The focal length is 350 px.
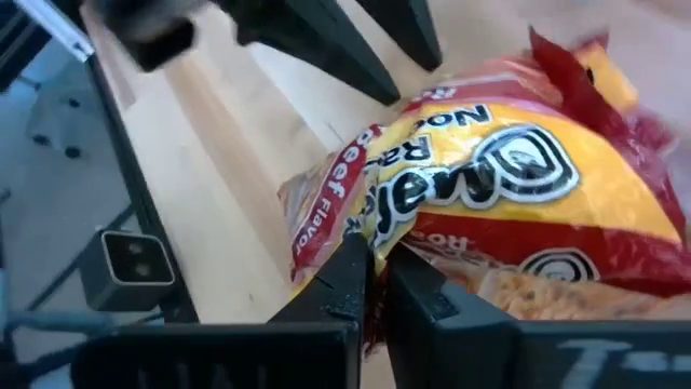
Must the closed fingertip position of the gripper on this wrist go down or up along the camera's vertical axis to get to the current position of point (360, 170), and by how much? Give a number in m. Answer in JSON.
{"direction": "up", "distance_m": 0.026}

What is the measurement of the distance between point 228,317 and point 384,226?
7.00 inches

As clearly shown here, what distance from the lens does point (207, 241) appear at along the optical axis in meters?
0.252

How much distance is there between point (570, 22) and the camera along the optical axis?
0.624ft

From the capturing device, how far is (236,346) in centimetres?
3.3

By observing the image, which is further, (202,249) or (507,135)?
(202,249)

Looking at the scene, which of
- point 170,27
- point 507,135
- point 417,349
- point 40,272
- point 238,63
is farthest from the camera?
point 40,272

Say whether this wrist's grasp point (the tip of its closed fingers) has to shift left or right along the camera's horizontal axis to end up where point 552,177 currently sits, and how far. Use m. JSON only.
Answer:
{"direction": "right", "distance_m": 0.042}

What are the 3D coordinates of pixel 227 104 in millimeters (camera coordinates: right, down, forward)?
(-96, -73, 285)

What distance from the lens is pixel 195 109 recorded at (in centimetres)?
30.0

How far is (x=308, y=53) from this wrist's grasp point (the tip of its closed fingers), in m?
0.100

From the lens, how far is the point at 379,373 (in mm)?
181

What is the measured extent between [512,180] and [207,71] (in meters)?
0.293

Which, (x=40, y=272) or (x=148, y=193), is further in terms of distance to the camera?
(x=40, y=272)

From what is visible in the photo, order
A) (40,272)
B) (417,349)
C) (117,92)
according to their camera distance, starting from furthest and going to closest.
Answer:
(40,272)
(117,92)
(417,349)

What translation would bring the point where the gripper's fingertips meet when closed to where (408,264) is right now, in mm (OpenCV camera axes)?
(4, -2, -27)

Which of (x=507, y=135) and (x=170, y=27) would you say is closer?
(x=507, y=135)

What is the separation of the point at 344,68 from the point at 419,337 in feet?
0.394

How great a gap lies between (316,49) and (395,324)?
120mm

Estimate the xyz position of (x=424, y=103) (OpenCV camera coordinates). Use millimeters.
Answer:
(25, -28, 107)

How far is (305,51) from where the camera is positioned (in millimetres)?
159

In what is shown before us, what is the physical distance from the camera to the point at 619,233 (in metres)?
0.089

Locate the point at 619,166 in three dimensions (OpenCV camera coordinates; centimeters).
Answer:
(7.4, -0.7, 9.4)

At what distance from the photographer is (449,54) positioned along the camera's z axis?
215mm

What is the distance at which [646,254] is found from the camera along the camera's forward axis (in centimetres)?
9.1

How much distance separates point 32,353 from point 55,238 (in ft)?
4.027

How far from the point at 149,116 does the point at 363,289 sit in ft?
1.078
